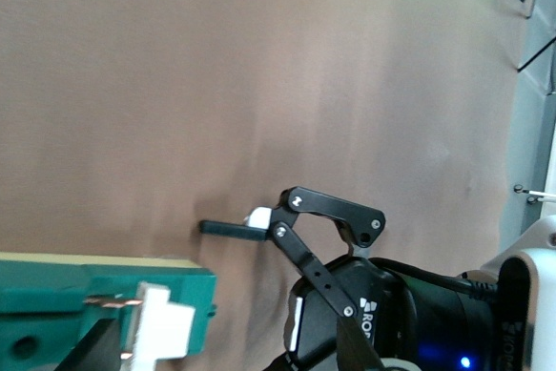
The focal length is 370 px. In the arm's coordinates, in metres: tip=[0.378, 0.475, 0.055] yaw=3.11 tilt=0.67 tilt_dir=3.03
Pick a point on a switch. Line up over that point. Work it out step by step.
Switch: pixel (163, 326)
Spot straight below the gripper: (193, 298)
Offset right in the picture ~ -0.023 m
Offset up in the picture ~ -0.001 m
Picture right, in the arm's axes = (cos(yaw), sin(yaw)) = (cos(3.11), sin(3.11)) = (-1.000, 0.032)
Picture up, in the arm's axes = (-sin(yaw), cos(yaw)) = (-0.032, -1.000)
Move = offset right * picture right + offset up * picture up = -0.023 * (-1.000, 0.032) + (-0.001) * (-0.032, -1.000) = (0.023, 0.000) m
New position = tip + move = (0.378, 0.475) + (0.023, 0.000) = (0.401, 0.475) m
Distance to move = sqrt(0.023**2 + 0.000**2) = 0.023 m
Lined up already (within 0.02 m)? 0.023 >= 0.02, so no
